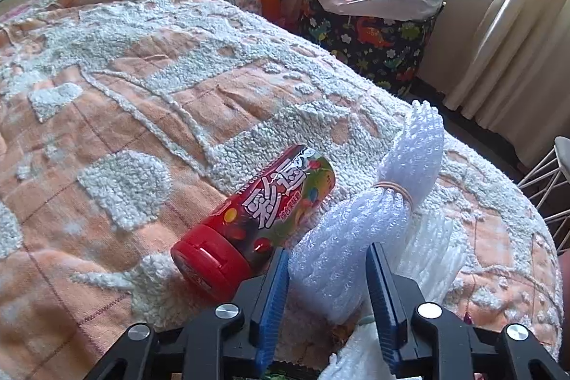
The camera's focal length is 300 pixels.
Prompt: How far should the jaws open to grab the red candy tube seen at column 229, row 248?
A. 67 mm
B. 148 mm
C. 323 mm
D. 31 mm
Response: D.

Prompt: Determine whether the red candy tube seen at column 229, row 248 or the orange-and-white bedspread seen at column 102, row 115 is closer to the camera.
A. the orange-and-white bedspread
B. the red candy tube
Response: B.

